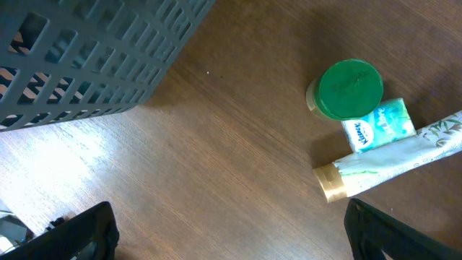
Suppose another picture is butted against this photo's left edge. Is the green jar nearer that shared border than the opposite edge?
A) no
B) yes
A

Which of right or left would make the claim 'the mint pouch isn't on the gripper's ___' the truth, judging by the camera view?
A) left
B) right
A

